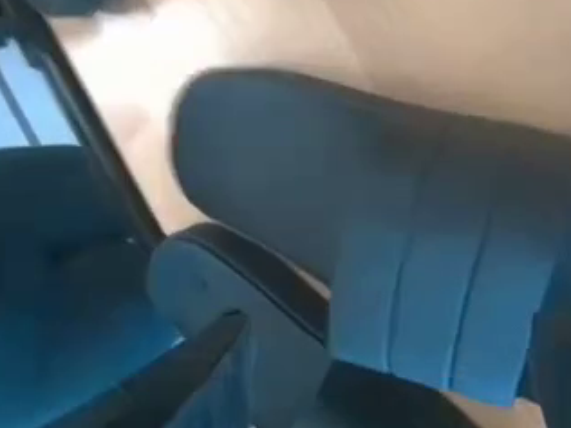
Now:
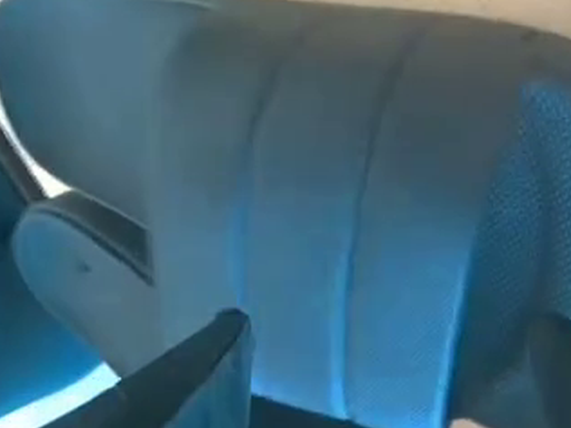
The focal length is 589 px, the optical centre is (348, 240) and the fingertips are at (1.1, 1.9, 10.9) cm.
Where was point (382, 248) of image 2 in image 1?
[491, 279]
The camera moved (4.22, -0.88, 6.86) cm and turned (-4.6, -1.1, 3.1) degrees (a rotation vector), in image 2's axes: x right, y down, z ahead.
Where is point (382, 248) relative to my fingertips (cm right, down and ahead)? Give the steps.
Match in image 1: (491, 279)
Lens distortion: small
With the camera's turn undone = (491, 279) rotated by (4.6, 1.1, -3.1) degrees = (503, 224)
Parallax in x = 503 - 382 = 121 px
Pixels from centre = 503 - 348 = 155 px
Depth = (focal length × move right - pixels from centre × move ahead) / parallax = (589 × 4.22 - 155 × 6.86) / 121 = (2485.58 - 1063.3) / 121 = 1422.28 / 121 = 11.8 cm
Right of the camera = (x - centre x) × depth / focal length = (382 - 348) × 11.8 / 589 = 0.7 cm
Down from the camera = (y - centre y) × depth / focal length = (248 - 240) × 11.8 / 589 = 0.2 cm
Offset = (right, down, depth) - fingertips = (0.7, 0.2, 11.8) - (1.1, 1.9, 10.9) = (-0.4, -1.7, 0.9) cm
Between the fingers? maybe
